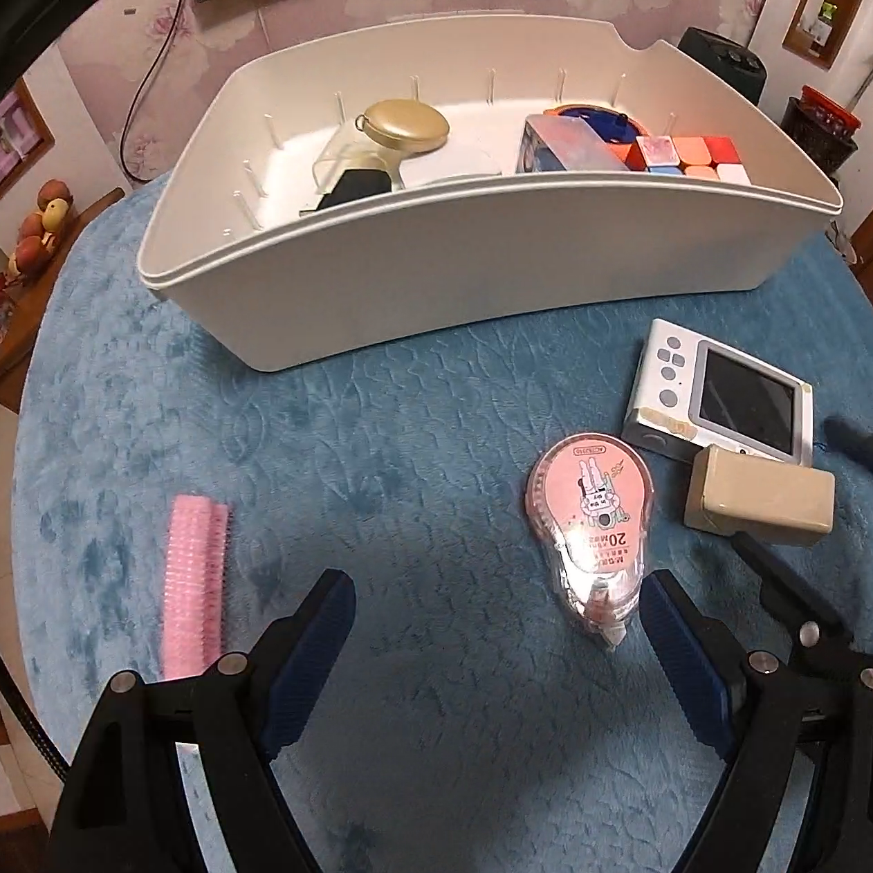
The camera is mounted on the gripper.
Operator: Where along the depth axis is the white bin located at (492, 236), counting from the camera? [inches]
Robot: 5.1 inches
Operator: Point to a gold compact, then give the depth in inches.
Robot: (406, 129), 7.2 inches
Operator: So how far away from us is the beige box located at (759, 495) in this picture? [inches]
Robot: 5.1 inches
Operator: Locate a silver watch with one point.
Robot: I'd need a view that shows the silver watch, and this one doesn't.
